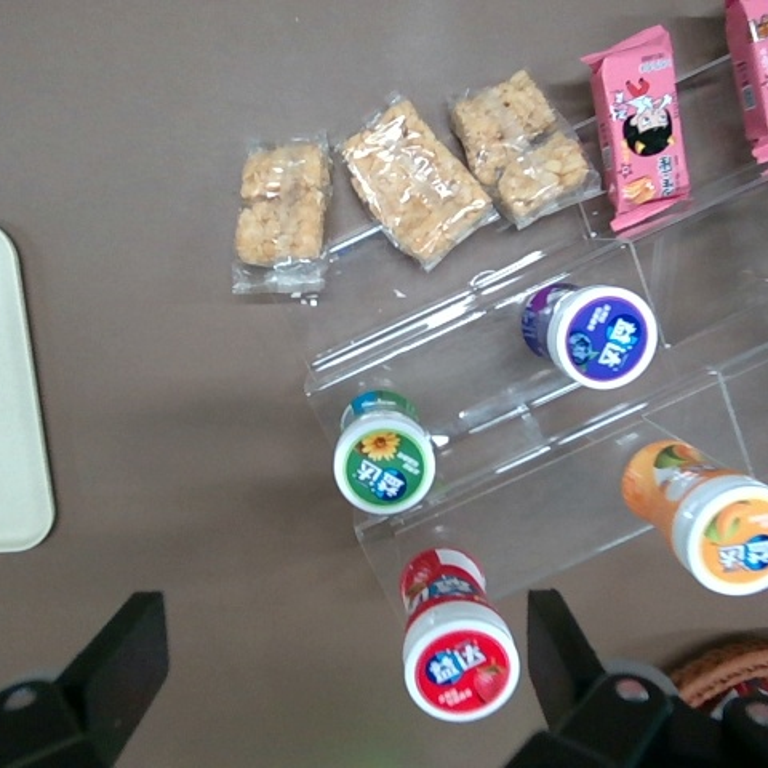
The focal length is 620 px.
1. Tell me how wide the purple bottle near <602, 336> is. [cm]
About 5.4 cm.
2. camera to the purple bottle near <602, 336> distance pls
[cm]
About 32.4 cm.
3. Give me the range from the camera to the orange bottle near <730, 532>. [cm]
About 28.2 cm.
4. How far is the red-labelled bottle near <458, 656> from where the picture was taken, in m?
About 0.287 m.
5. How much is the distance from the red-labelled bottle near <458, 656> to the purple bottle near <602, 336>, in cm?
About 17.6 cm.
